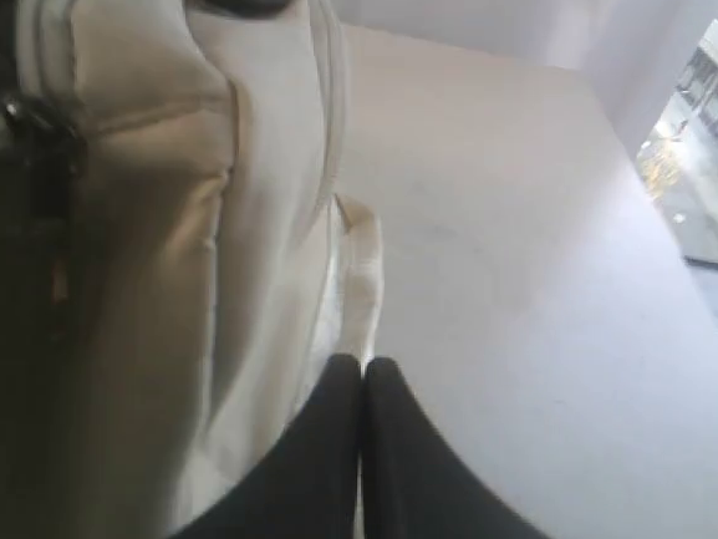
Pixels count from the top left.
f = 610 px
Question: Tell me the distance from the camera to the point at (182,164).
Answer: roughly 5.0in

Question: The point at (229,294) and the point at (560,357): distance?
Answer: roughly 10.3in

Question: What distance is the point at (560,357) from the camera at?
Answer: roughly 13.8in

